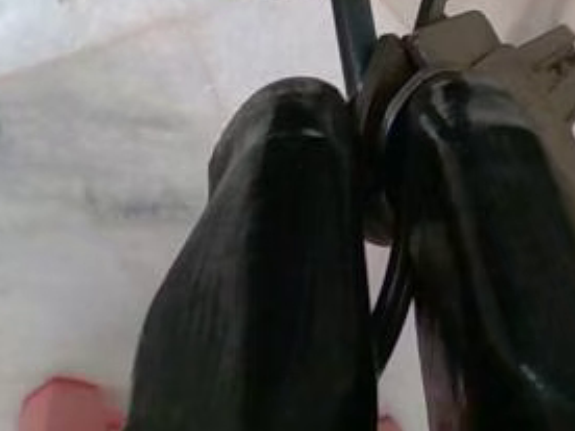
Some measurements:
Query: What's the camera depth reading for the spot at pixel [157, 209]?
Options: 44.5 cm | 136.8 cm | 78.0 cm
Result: 78.0 cm
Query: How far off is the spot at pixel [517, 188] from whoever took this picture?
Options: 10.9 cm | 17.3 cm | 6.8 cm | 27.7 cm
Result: 6.8 cm
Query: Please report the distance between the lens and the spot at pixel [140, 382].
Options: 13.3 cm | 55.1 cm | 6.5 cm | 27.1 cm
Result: 6.5 cm
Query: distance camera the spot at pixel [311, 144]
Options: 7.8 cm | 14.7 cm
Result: 7.8 cm
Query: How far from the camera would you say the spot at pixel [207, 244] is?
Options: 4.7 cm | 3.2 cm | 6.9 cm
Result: 6.9 cm
